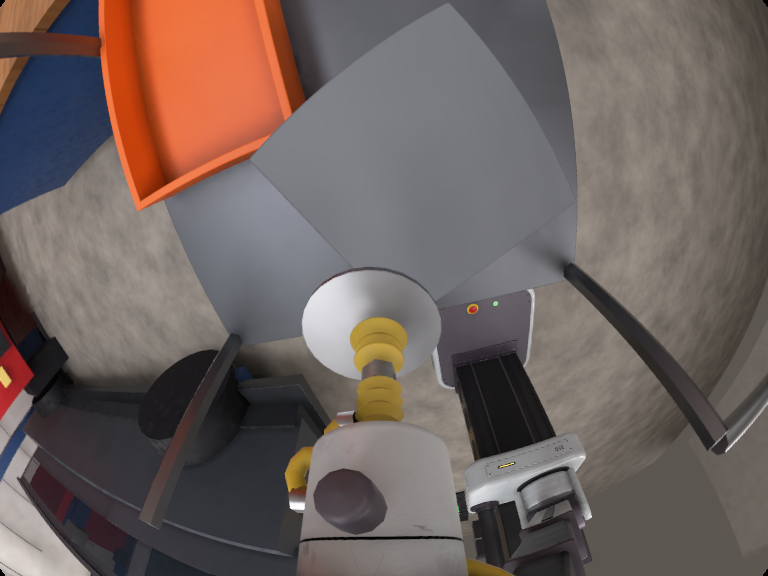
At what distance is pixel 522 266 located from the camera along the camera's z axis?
46.1 cm

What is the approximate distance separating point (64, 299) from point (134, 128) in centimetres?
263.3

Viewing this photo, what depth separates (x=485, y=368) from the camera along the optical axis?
46.47 inches

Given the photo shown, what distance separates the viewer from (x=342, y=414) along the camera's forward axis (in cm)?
8.8

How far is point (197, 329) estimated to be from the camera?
4.803 ft

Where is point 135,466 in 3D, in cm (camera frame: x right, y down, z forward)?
(-139.8, 100.4, 94.9)

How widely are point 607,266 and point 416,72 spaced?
1.699 metres

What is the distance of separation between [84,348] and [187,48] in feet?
10.073

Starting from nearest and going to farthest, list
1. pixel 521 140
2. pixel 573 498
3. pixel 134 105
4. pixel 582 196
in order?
pixel 521 140, pixel 134 105, pixel 573 498, pixel 582 196

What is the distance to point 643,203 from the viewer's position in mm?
1094

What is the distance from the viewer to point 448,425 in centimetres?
192.3

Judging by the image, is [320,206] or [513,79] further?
[513,79]

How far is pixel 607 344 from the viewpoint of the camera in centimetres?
159.4

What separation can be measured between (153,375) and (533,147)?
262.2cm

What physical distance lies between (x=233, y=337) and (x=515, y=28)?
735 mm

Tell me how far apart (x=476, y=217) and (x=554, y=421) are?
8.630 ft

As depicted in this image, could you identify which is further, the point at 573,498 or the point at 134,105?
the point at 573,498

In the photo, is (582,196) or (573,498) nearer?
(573,498)

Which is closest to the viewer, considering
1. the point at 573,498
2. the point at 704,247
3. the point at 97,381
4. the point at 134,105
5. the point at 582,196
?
the point at 134,105

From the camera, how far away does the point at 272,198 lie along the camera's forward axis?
0.399 meters

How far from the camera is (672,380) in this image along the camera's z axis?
20.2 cm

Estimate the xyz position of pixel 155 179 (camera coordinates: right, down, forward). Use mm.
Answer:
(-362, -172, 330)

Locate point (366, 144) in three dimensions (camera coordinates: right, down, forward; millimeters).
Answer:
(-12, -94, 172)
